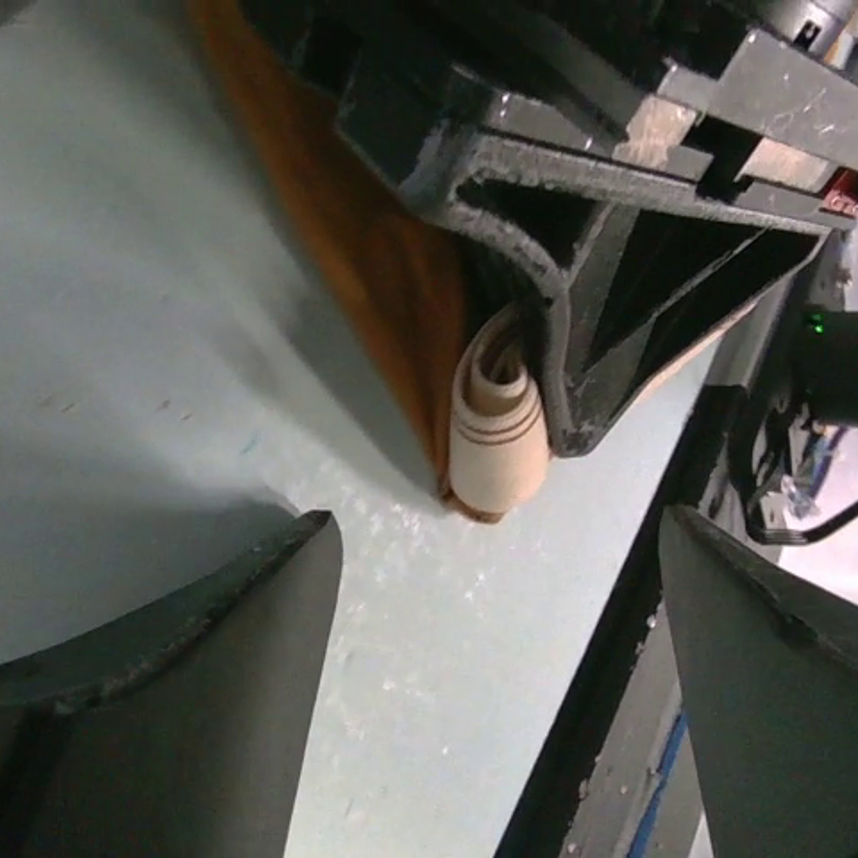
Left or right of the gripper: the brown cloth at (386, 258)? Left for the brown cloth at (386, 258).
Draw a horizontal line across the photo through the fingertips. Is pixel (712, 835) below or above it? Pixel (712, 835) appears below the fingertips in the photo.
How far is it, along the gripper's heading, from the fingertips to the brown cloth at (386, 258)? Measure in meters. Something like 0.045 meters.
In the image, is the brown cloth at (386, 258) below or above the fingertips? The brown cloth at (386, 258) appears above the fingertips in the image.
